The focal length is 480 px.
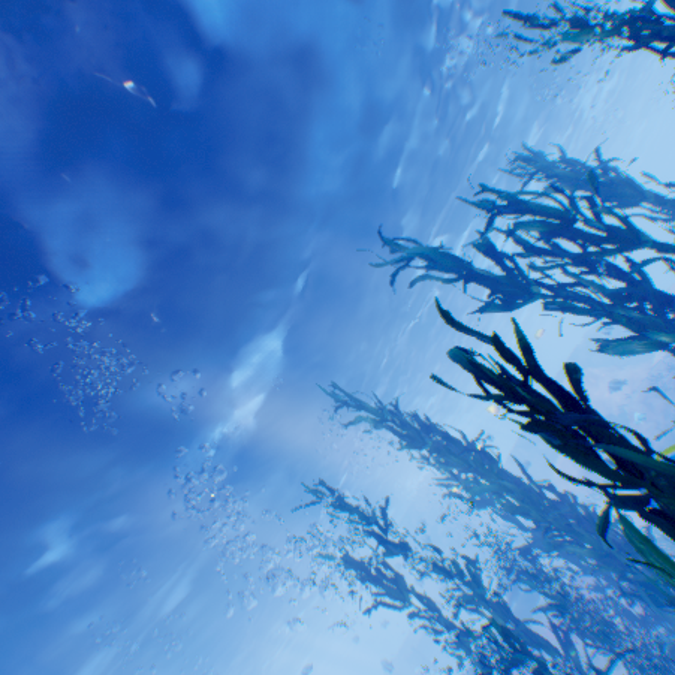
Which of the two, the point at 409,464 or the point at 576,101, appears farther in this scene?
the point at 409,464

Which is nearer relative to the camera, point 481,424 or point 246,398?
point 246,398

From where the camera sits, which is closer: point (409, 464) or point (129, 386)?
point (129, 386)

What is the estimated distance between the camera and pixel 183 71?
7743mm

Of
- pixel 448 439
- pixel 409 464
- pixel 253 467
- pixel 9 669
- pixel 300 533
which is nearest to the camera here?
pixel 448 439

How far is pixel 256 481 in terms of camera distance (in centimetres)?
1794

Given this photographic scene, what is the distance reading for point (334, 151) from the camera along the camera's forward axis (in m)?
12.1

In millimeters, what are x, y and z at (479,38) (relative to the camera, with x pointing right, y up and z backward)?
(4398, 9408, -15381)

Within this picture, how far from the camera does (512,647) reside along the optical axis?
5.50 metres

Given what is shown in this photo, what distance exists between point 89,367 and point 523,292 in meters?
7.82

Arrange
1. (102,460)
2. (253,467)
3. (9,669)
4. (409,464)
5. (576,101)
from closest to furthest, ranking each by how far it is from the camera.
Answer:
(102,460), (9,669), (253,467), (576,101), (409,464)

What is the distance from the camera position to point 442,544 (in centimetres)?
3915

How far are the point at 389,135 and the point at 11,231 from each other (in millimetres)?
10395

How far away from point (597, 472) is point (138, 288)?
8.61m

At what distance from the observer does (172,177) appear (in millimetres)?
8544

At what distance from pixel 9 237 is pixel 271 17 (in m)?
5.99

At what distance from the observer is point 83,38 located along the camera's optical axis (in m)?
6.32

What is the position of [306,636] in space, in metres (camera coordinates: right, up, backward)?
(-2.95, -26.59, -42.51)

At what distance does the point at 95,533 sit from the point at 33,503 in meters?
2.57

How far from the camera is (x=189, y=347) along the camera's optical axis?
11.2 m

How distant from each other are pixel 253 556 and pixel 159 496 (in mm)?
10204

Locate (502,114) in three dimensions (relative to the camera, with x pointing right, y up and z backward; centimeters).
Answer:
(661, 908, -1999)

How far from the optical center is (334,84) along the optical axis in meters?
10.9
